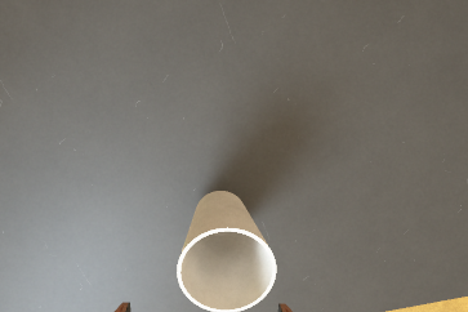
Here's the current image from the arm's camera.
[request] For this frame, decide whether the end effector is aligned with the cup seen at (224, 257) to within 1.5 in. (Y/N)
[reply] N
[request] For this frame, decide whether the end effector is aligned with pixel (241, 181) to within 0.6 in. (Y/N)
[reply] N
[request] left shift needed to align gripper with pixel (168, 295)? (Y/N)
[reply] Y
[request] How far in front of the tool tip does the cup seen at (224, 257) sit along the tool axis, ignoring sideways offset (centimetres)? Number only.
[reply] 16.2
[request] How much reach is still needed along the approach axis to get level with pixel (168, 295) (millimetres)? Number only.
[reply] 204
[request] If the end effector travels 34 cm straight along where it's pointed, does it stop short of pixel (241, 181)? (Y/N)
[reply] N
